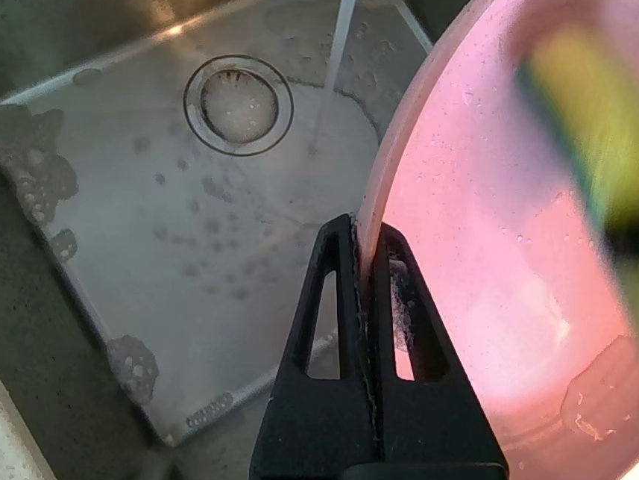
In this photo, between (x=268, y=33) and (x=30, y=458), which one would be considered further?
(x=268, y=33)

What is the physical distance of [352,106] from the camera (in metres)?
0.561

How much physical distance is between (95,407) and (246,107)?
333 millimetres

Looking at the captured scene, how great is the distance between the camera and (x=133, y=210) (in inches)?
18.90

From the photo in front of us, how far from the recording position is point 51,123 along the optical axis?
0.479 meters

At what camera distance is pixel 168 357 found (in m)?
0.456

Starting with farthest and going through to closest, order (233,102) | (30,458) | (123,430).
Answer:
1. (233,102)
2. (123,430)
3. (30,458)

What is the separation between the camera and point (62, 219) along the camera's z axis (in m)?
0.462

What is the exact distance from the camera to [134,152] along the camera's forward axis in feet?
1.618

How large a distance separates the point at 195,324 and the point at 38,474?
0.779 feet

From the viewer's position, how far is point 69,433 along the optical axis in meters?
0.293

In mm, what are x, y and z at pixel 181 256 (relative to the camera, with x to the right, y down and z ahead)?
(-138, 16, 481)

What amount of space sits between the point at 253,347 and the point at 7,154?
30.3 cm

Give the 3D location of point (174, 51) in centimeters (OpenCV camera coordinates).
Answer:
(-15.7, -20.3, 52.6)

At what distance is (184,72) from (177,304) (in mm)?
249

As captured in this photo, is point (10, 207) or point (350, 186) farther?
point (350, 186)

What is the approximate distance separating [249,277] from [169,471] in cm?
19.2

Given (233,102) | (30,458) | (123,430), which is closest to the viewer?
(30,458)

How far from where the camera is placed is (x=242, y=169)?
1.692 feet

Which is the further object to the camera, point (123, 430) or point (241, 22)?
point (241, 22)

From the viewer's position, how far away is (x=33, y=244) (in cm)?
43.5

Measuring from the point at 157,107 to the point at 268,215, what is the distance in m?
0.162

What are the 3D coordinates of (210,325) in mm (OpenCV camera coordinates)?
(-107, 84, 471)
